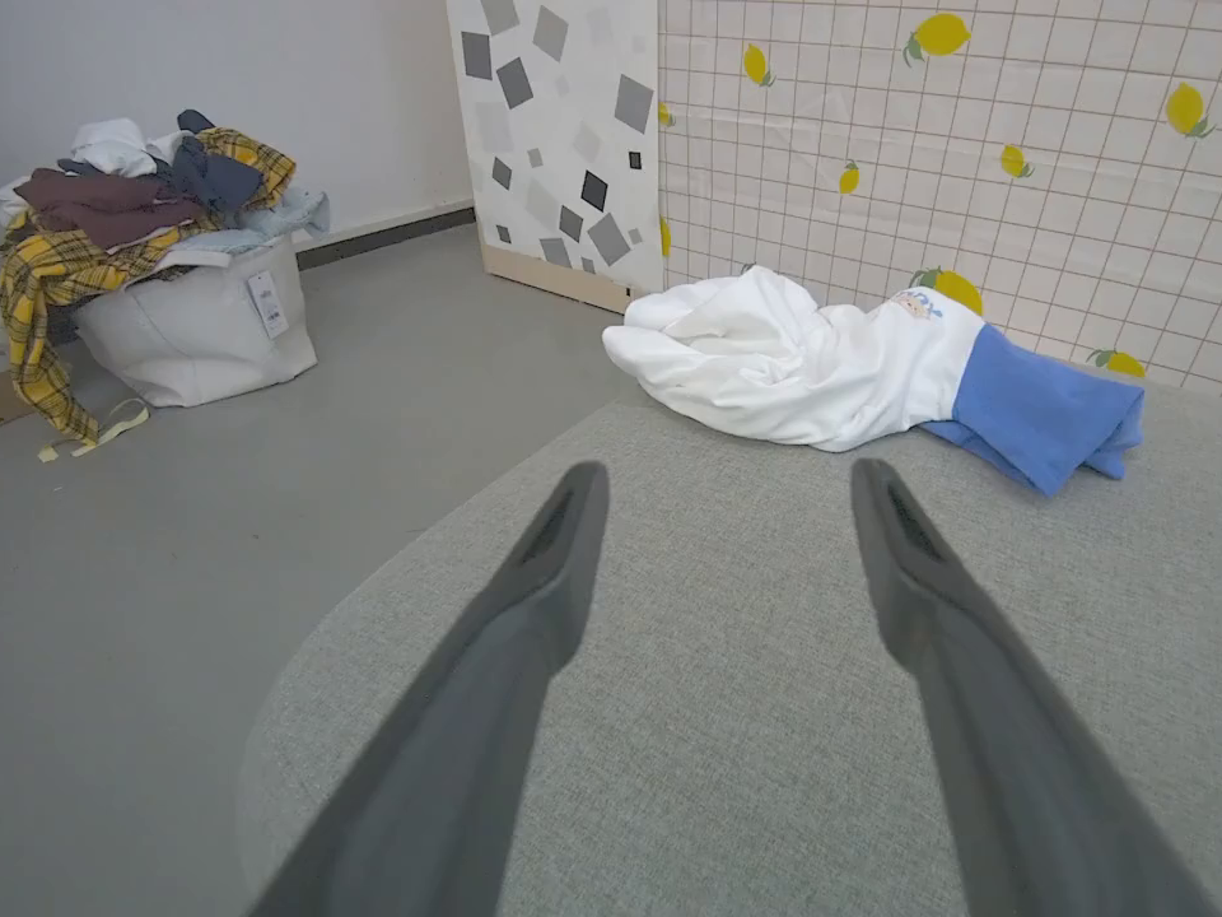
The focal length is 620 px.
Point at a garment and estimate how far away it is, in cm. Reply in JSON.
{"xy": [121, 208], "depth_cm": 86.0}
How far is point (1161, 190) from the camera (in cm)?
77.9
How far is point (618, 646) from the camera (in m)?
0.256
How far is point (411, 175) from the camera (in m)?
1.752
